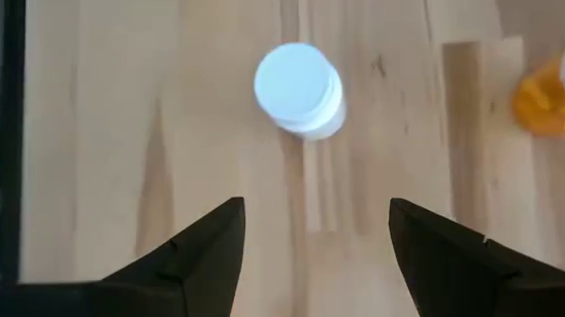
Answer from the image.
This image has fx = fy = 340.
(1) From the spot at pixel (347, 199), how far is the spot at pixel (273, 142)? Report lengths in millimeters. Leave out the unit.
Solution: 60
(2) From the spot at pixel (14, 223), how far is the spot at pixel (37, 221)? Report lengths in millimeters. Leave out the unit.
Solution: 20
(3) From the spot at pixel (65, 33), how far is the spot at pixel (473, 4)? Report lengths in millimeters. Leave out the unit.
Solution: 298
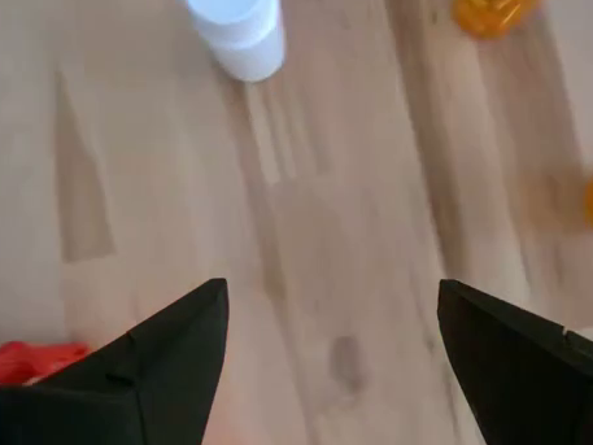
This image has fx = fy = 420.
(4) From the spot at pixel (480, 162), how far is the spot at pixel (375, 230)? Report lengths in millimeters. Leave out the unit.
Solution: 70
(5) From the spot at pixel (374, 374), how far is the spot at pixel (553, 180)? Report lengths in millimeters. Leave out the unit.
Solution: 148
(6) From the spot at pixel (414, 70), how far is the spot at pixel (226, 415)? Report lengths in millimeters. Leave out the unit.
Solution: 225
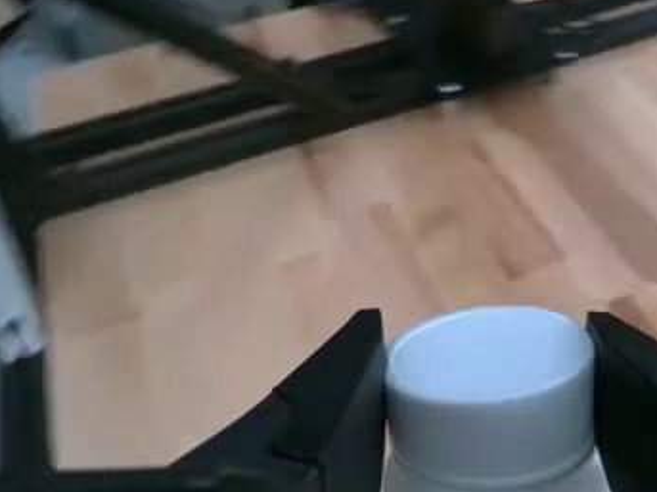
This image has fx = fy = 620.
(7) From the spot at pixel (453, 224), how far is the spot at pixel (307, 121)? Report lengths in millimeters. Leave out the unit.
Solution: 146
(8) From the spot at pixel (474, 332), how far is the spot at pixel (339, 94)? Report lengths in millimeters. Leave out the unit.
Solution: 406
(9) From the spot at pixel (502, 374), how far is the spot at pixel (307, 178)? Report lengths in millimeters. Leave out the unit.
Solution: 387
